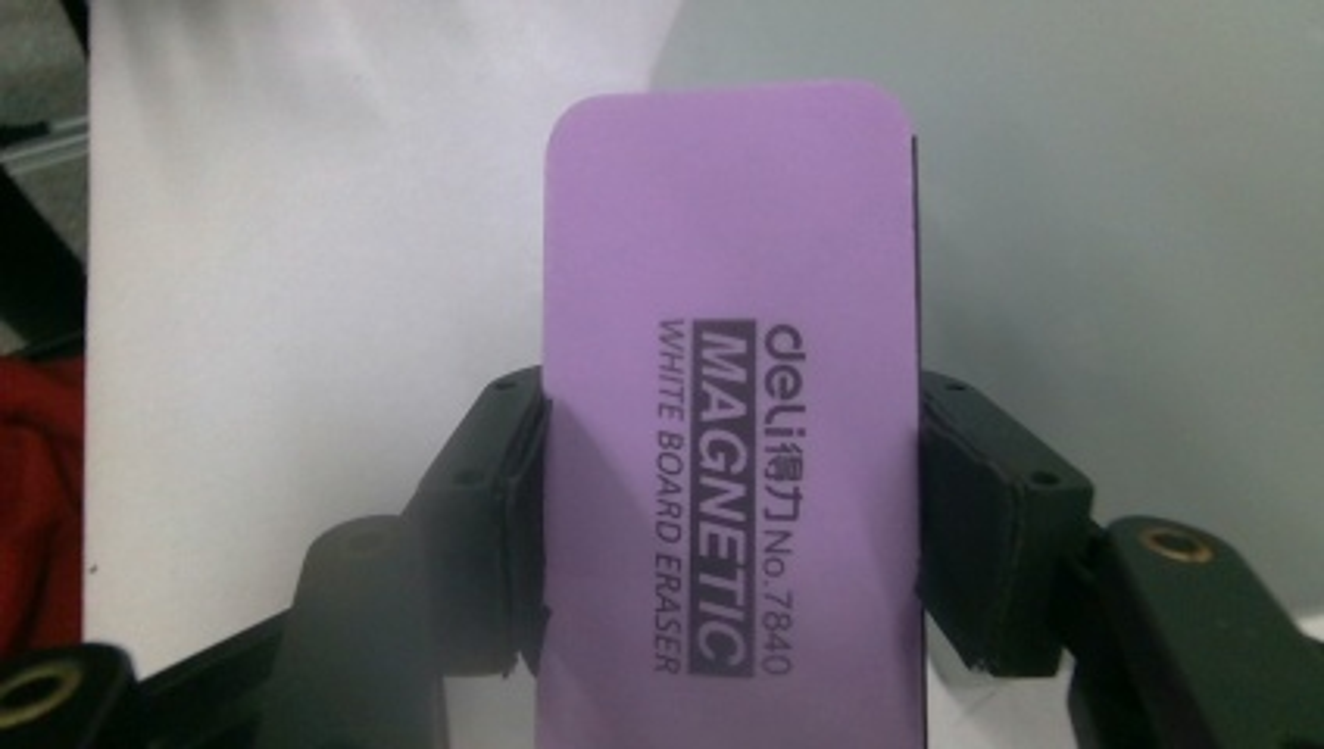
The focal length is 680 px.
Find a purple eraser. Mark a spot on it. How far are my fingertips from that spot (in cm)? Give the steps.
Where the fingertips would meet: pixel (714, 413), depth ≈ 11.2 cm
Purple eraser: pixel (732, 366), depth ≈ 7.9 cm
Forward = object depth - fingertip depth = 7.9 - 11.2 = -3.3 cm
Right of the fingertips ≈ -0.1 cm
Down from the fingertips ≈ -0.7 cm
Distance = √(forward² + right² + down²) = √((-3.3)² + (-0.1)² + (-0.7)²) = 3.4 cm
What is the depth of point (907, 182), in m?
0.081
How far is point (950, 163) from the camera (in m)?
0.142
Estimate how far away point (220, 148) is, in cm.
23.5
